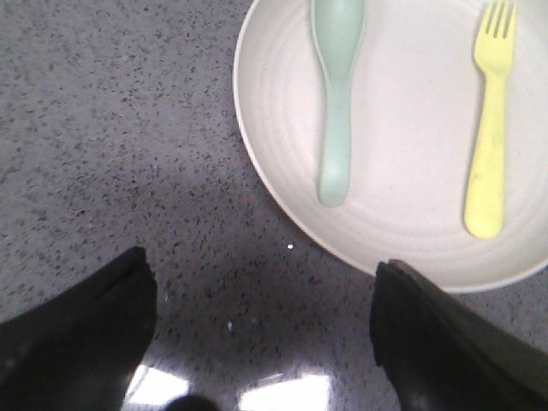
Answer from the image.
closer to camera (the point at (199, 63) vs the point at (393, 287)) - The point at (393, 287)
lens-to-point at (465, 368) distance - 7.3 cm
spatial distance the point at (393, 287) to the point at (465, 368) - 2.9 cm
the point at (86, 134) z-depth - 24.8 cm
measured depth of the point at (479, 342) - 7.3 cm
range to the point at (437, 108) - 27.7 cm
the point at (460, 184) depth from viewpoint - 26.4 cm
